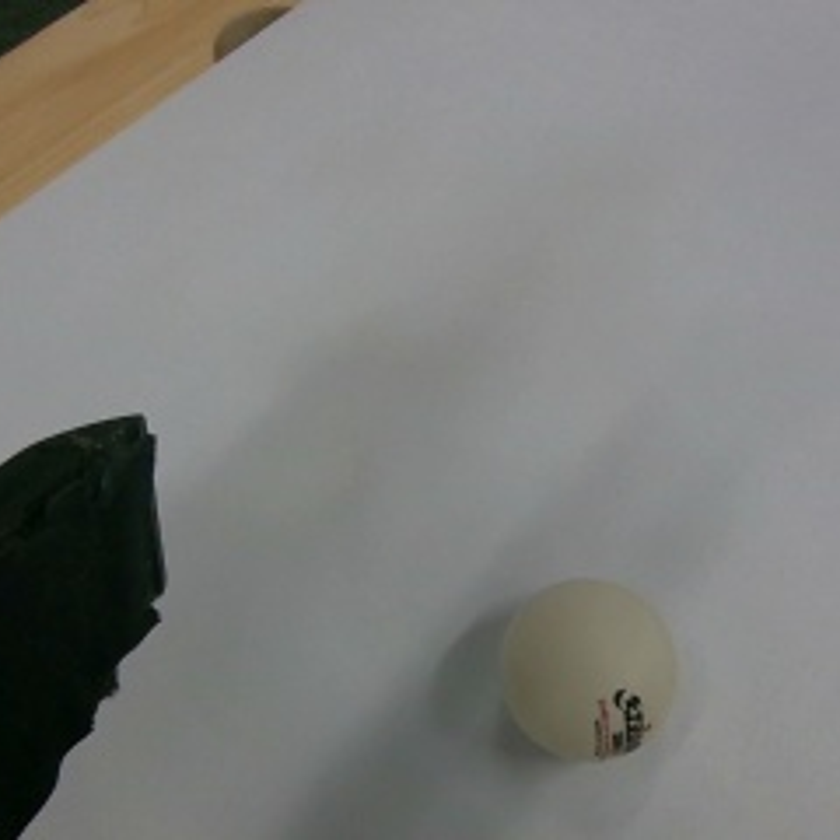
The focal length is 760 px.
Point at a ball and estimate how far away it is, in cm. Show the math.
Position in the image: (589, 670)
Edges: (582, 578), (598, 756)
Size in pixels = sqrt((598 - 582)**2 + (756 - 578)**2) = 179 px
True size ~ 3.7 cm
Distance from the camera = focal length * true size / size in pixels = 760 * 3.7 / 179 = 15.7 cm
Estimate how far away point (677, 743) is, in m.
0.185
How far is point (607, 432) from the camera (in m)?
0.222
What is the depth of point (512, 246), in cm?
25.2
